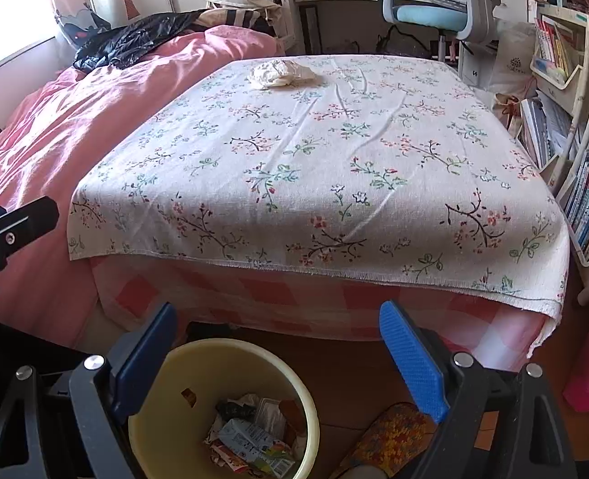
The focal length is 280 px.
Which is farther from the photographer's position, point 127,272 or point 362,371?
point 362,371

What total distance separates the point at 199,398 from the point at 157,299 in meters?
0.17

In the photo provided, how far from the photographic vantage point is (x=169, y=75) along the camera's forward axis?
1.518 ft

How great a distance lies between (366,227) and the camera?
18.8cm

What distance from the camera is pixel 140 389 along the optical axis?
6.7 centimetres

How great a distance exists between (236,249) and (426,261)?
0.16 m

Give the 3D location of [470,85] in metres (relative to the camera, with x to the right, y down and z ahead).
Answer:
(0.852, -0.719, 0.983)

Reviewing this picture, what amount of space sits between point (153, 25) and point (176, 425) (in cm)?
126.7

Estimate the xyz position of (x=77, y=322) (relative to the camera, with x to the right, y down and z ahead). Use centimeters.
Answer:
(-29.0, 11.6, 28.1)

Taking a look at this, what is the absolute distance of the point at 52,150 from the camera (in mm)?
272

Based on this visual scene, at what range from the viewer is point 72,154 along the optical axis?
278 mm

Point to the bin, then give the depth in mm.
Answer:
[169,447], 274 mm

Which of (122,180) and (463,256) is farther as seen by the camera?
(122,180)

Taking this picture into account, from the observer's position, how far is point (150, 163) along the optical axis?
26.0 cm

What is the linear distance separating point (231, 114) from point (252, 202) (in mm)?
190

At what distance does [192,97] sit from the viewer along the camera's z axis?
0.41 metres

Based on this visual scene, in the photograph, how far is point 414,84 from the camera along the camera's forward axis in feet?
1.18

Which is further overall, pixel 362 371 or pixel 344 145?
pixel 362 371
